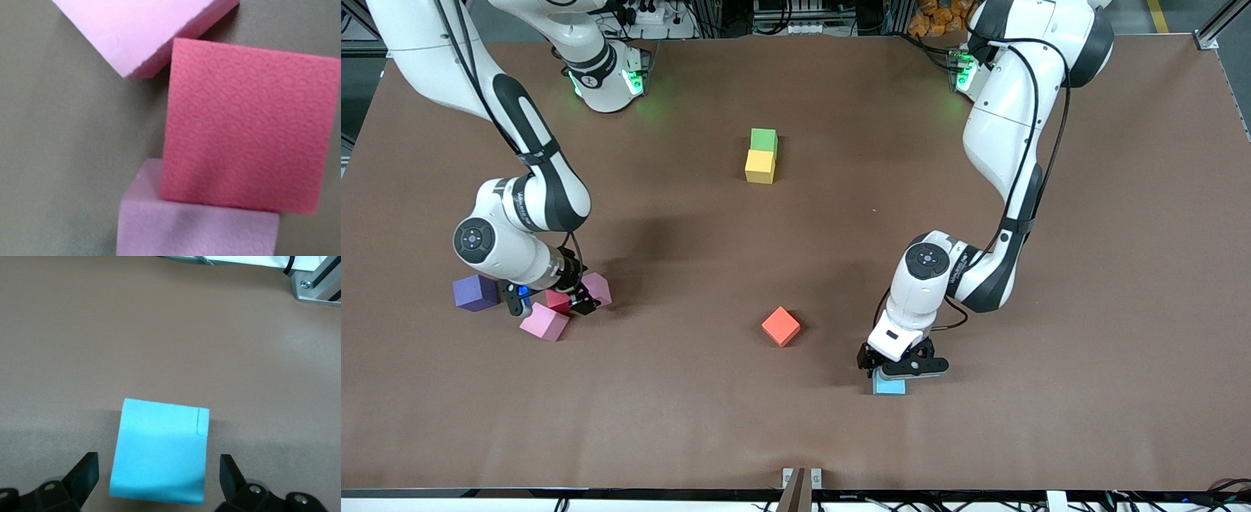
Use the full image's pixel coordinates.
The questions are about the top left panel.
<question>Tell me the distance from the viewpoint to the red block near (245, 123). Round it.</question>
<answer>12 cm</answer>
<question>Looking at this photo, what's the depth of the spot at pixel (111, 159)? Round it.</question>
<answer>19 cm</answer>
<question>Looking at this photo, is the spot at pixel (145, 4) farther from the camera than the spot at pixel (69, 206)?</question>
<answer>no</answer>
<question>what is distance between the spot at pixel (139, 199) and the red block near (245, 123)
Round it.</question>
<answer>5 cm</answer>
